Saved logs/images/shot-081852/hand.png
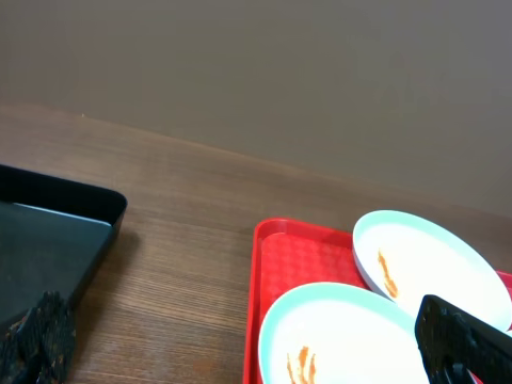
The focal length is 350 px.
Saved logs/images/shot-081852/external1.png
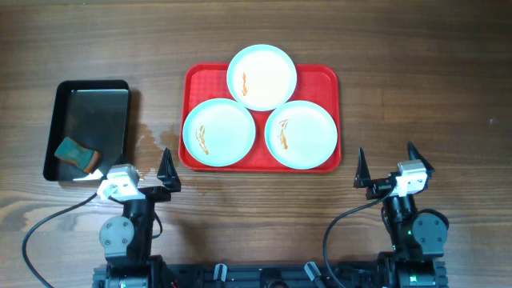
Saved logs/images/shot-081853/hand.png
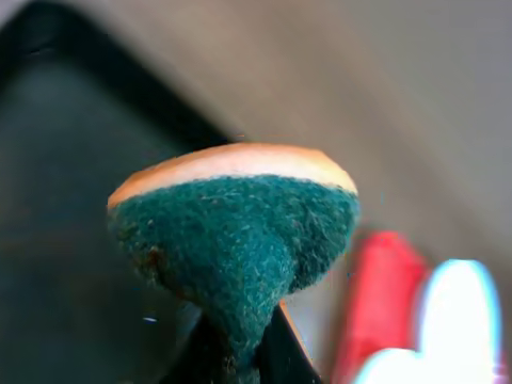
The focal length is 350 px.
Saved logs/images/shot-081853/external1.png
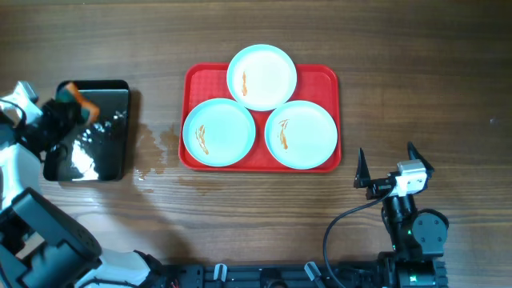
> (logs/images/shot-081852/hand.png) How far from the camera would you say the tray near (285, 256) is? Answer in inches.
15.6
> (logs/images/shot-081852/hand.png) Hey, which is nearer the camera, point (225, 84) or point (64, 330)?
point (64, 330)
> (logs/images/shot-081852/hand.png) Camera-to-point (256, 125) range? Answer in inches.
23.5
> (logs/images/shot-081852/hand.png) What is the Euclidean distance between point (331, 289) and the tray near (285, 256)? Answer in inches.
2.8
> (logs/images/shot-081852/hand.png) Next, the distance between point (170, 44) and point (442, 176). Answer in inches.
20.7
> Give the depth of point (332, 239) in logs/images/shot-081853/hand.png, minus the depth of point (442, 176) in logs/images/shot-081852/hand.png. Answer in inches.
-22.2
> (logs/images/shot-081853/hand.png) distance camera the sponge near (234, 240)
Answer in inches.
2.9
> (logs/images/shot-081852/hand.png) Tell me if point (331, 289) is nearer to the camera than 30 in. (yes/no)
yes
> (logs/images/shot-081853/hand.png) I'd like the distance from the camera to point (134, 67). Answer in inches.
8.0
